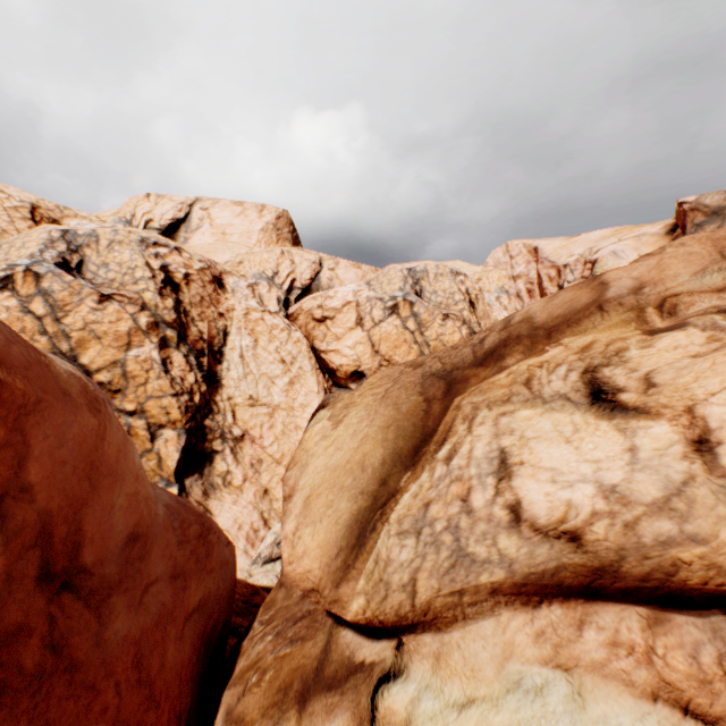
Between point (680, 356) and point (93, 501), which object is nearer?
point (680, 356)

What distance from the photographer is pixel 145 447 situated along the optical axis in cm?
2256

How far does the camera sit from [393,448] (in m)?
5.58

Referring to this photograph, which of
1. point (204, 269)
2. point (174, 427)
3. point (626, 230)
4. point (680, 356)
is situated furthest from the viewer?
point (626, 230)

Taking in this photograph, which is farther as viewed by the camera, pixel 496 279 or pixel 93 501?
pixel 496 279

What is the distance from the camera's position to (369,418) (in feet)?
21.2

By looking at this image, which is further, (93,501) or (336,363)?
(336,363)

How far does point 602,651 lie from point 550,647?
48cm

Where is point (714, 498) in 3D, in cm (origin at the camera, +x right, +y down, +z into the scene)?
(271, 105, 280)

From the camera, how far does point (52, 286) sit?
20.8 m

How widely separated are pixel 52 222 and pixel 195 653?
7372 centimetres

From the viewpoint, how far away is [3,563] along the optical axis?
3.64m

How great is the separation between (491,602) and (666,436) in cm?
261

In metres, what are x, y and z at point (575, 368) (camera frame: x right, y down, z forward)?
(3.56, 0.09, 6.08)

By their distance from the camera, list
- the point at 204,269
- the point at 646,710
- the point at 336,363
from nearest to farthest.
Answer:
1. the point at 646,710
2. the point at 204,269
3. the point at 336,363

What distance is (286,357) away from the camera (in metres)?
32.0

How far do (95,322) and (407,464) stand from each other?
932 inches

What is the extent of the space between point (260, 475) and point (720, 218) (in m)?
41.2

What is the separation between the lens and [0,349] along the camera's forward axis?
404 cm

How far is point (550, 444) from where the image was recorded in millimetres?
4277

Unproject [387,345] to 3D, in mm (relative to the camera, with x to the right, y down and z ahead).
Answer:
(2352, -1695, 35000)

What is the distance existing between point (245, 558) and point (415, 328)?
24081mm

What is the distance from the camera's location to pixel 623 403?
14.1 ft
